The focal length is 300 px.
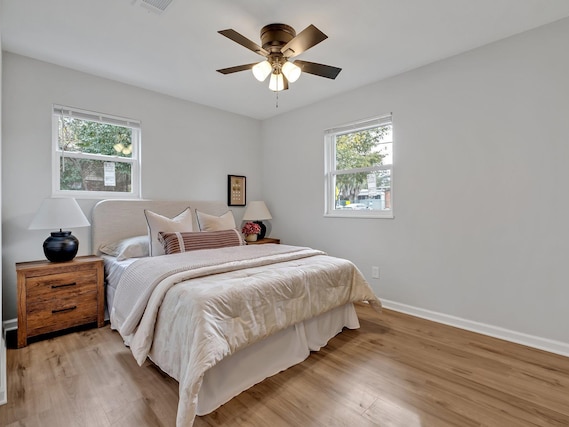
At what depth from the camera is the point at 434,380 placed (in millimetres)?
1990

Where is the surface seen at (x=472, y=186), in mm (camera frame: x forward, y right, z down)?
(2785, 1761, -254)

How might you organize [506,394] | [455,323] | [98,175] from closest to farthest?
[506,394]
[455,323]
[98,175]

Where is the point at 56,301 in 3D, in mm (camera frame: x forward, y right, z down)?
(2640, -1987, 767)

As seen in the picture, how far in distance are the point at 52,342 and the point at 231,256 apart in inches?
65.5

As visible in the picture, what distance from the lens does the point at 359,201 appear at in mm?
3758

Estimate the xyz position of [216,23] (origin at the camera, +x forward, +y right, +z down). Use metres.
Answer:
(2.37, -0.53, -1.50)

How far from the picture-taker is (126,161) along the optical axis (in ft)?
11.8

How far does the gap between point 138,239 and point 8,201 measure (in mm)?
1145

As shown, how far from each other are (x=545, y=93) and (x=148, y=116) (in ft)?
13.1

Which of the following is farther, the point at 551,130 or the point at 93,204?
the point at 93,204

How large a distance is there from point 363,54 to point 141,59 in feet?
7.02

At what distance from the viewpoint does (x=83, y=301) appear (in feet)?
9.14

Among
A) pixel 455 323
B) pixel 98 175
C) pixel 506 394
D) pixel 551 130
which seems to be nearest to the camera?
pixel 506 394

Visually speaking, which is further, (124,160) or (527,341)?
(124,160)

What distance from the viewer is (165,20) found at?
233 centimetres

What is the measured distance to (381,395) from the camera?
6.04ft

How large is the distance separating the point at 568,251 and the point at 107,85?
4662 mm

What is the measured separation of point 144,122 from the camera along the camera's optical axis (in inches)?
144

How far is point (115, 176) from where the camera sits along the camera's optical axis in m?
3.53

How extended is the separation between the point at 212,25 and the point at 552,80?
2747 millimetres

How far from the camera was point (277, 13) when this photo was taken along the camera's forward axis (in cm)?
224
